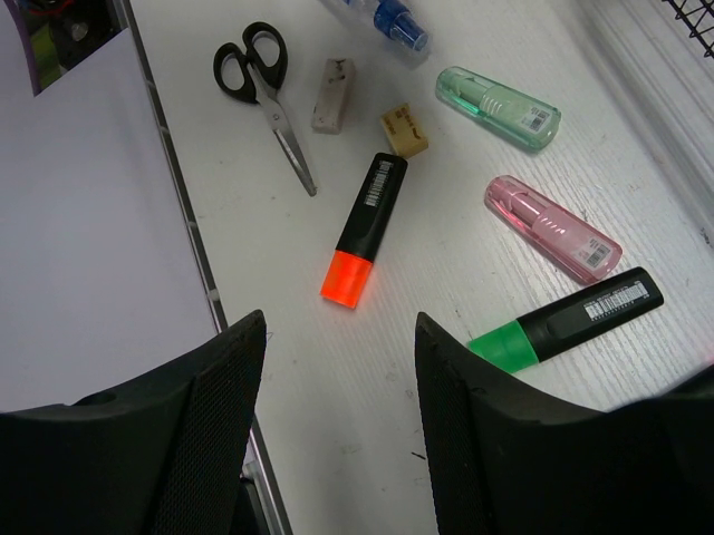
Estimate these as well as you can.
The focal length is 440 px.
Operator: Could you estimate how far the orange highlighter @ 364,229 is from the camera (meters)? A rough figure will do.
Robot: 0.29
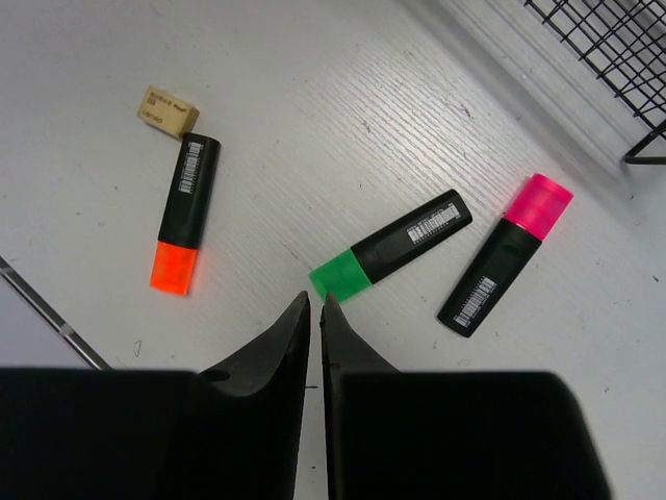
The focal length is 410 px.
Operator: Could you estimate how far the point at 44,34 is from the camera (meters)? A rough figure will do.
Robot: 0.28
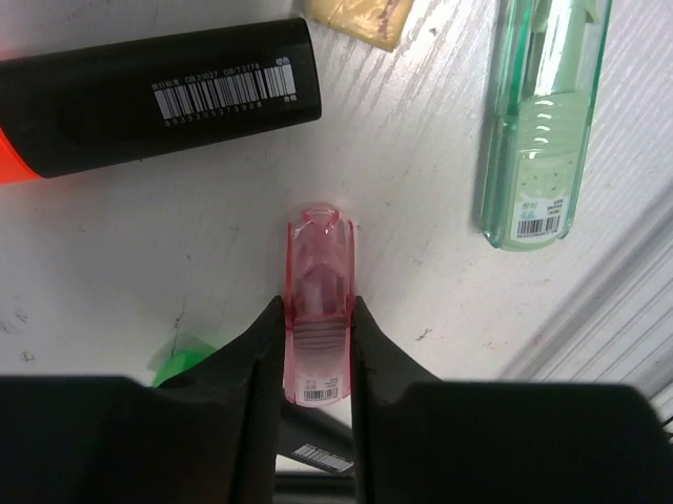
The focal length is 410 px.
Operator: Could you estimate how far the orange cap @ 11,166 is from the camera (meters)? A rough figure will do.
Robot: 0.10
